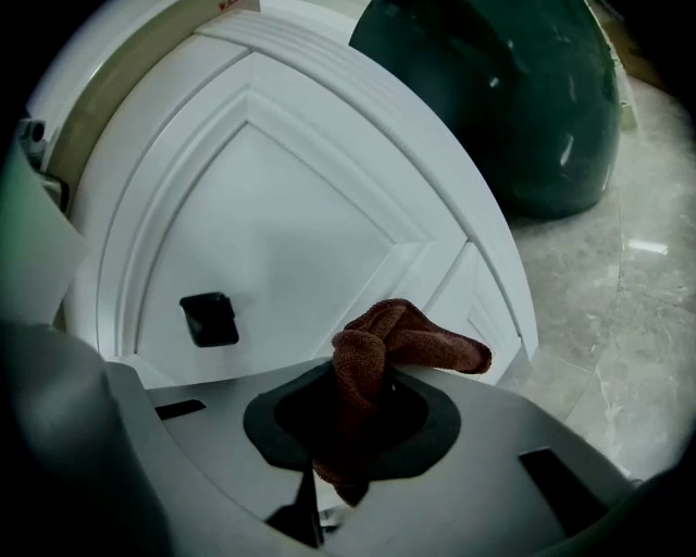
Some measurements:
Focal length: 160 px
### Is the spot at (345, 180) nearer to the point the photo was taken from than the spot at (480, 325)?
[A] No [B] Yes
B

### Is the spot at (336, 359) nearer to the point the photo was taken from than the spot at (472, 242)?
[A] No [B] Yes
B

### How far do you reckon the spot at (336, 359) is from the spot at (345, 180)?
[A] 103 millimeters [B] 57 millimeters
A

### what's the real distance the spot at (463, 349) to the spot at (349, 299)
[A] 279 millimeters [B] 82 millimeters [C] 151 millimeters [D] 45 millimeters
B

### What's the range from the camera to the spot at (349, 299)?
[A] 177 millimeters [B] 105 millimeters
B

